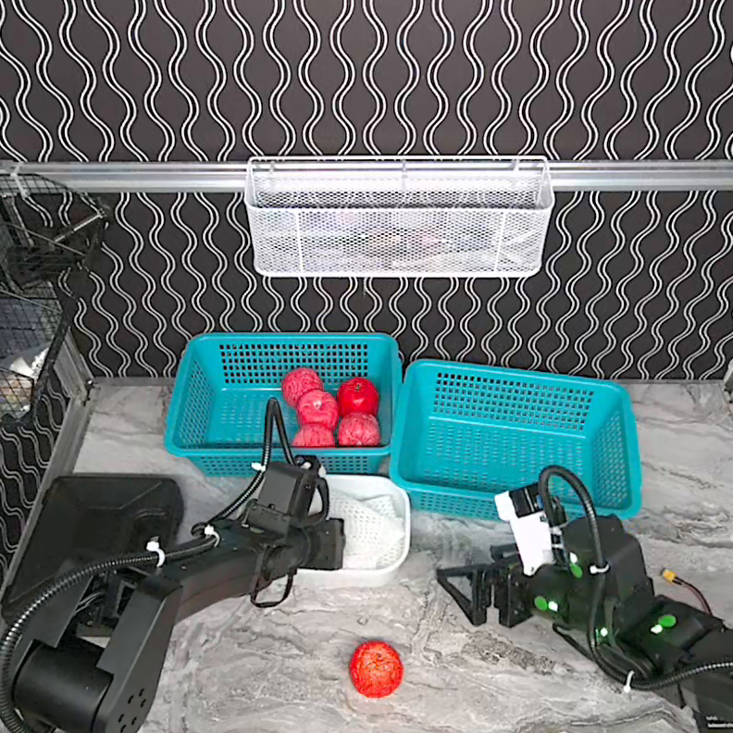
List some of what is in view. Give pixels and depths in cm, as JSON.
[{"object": "netted apple", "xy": [298, 383], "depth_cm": 113.7}]
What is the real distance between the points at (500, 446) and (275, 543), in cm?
53.7
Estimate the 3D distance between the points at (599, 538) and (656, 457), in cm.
59.4
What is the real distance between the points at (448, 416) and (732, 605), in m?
0.503
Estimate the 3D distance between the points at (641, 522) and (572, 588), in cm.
43.6
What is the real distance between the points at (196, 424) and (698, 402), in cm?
85.8
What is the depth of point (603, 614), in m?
0.633
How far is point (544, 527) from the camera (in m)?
0.726
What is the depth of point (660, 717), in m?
0.868
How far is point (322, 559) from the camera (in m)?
0.880
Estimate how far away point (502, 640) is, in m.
0.932
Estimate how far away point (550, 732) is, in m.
0.854
